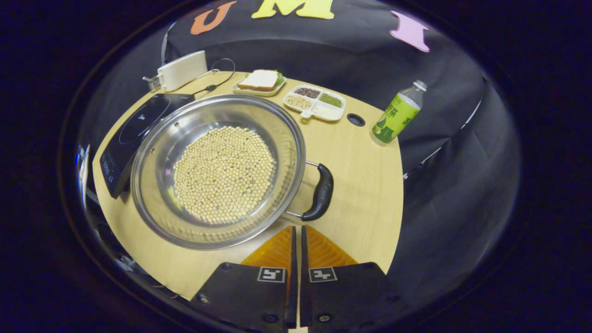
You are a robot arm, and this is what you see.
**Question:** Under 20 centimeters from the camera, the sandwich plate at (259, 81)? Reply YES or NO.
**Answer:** NO

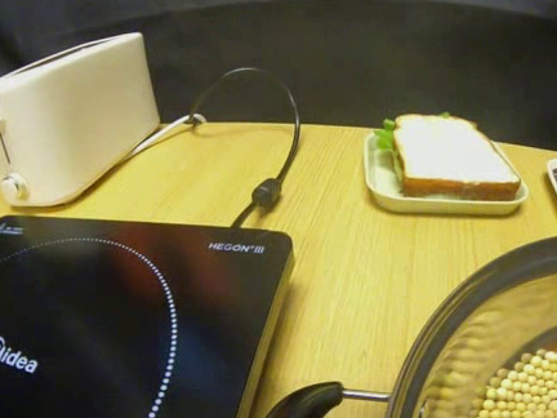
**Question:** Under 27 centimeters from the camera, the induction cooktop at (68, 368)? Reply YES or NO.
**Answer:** YES

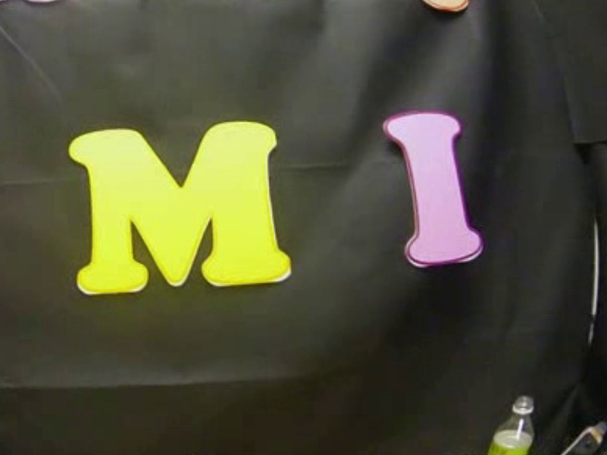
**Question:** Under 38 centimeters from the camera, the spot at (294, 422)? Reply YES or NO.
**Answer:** NO

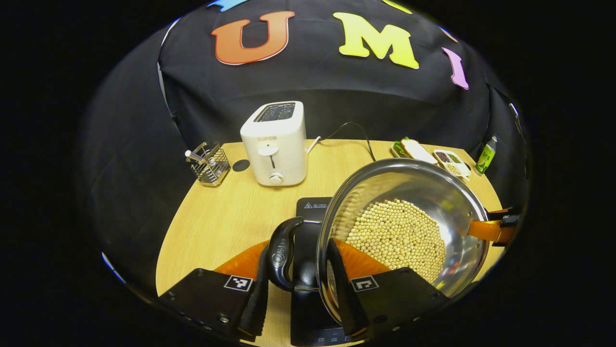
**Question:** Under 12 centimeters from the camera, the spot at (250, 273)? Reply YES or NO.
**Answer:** YES

